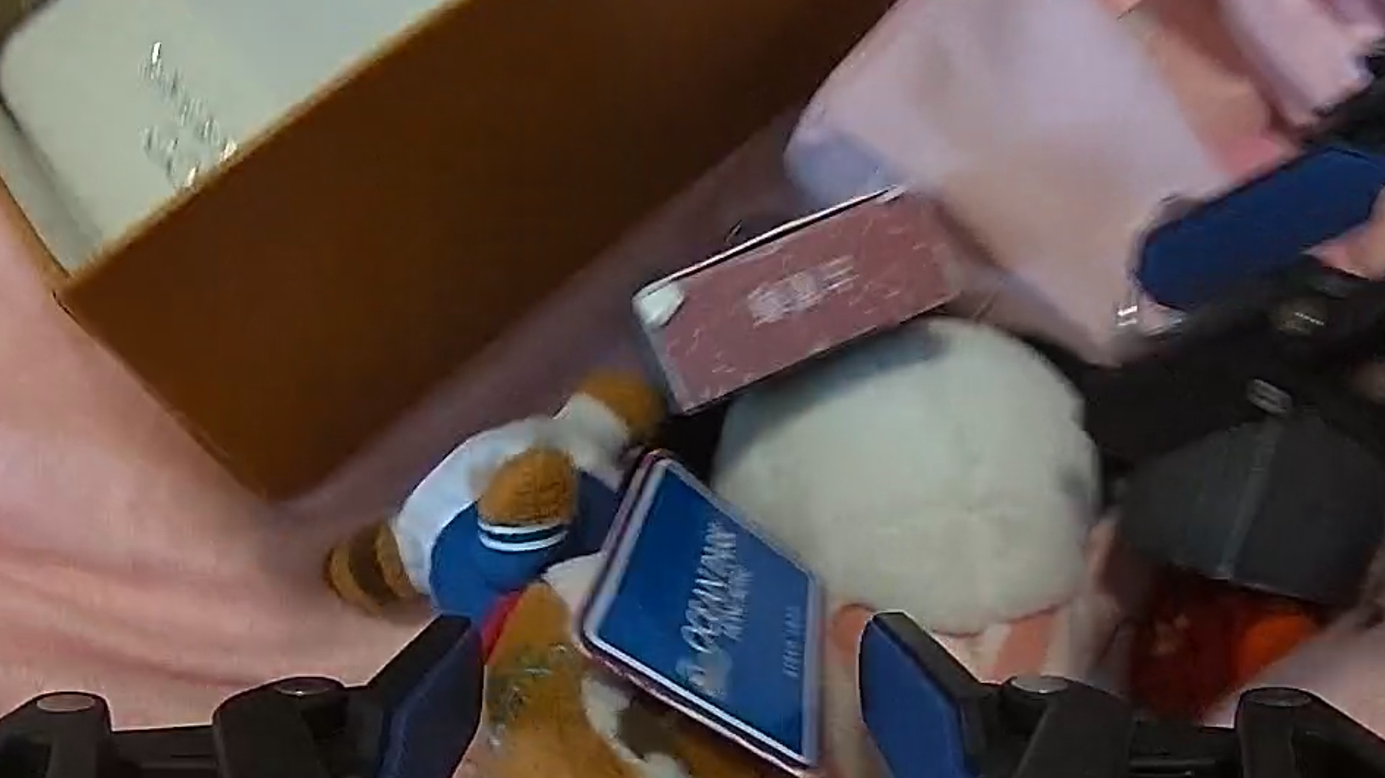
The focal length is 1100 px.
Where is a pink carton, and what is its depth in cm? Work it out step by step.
Position in the image: (803, 302)
Edges: (649, 354), (951, 229)
Apparent size = sqrt((951 - 649)**2 + (354 - 229)**2) = 327 px
True size ~ 6.1 cm
Depth = focal length * true size / apparent size = 1100 * 6.1 / 327 = 20.5 cm
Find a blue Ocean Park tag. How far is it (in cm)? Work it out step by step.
Position in the image: (718, 621)
Edges: (607, 542), (820, 684)
Apparent size = sqrt((820 - 607)**2 + (684 - 542)**2) = 256 px
True size ~ 3.6 cm
Depth = focal length * true size / apparent size = 1100 * 3.6 / 256 = 15.5 cm
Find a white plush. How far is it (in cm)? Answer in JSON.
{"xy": [906, 475], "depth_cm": 19.5}
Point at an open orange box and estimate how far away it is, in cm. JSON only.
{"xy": [606, 161], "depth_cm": 23.4}
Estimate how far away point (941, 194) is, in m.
0.237
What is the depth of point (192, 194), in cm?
14.6
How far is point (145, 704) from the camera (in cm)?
20.0
